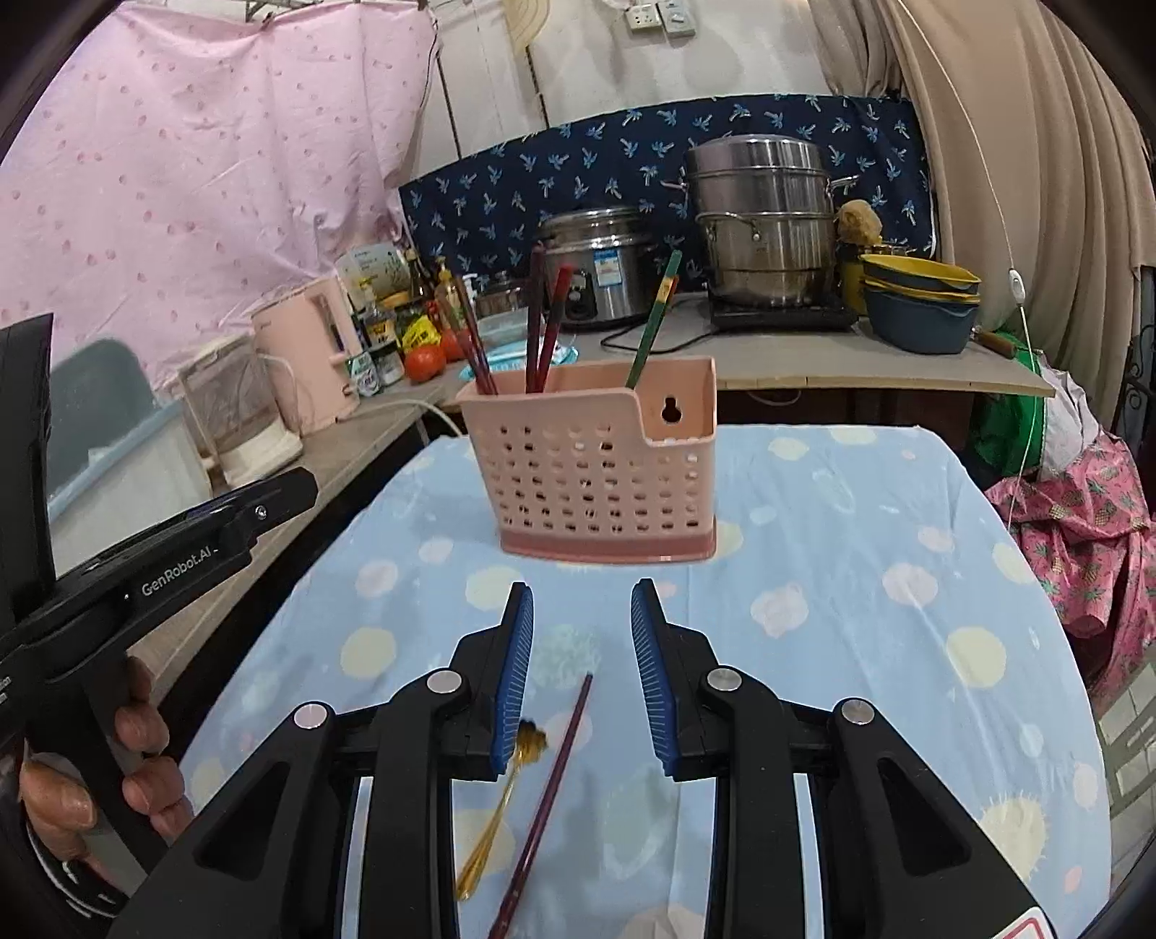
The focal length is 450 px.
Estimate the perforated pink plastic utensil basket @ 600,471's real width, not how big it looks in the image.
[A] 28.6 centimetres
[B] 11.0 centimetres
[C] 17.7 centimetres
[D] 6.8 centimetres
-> [C] 17.7 centimetres
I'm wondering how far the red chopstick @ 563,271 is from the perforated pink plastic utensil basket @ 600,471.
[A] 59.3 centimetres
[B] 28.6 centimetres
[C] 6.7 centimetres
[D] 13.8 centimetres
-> [D] 13.8 centimetres
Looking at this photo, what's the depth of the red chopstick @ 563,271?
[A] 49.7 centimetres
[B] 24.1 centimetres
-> [B] 24.1 centimetres
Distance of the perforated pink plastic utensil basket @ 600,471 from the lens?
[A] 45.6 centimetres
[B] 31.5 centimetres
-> [B] 31.5 centimetres
